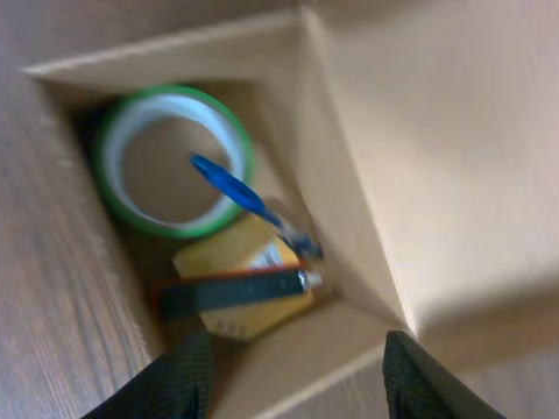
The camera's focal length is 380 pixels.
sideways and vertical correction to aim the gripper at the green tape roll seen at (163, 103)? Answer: 0.085 metres to the left / 0.034 metres up
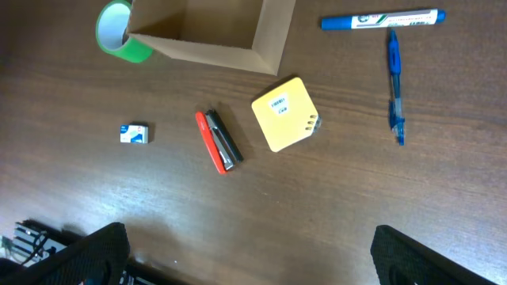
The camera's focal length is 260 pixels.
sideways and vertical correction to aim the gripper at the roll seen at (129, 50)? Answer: 0.204 metres to the left / 0.034 metres up
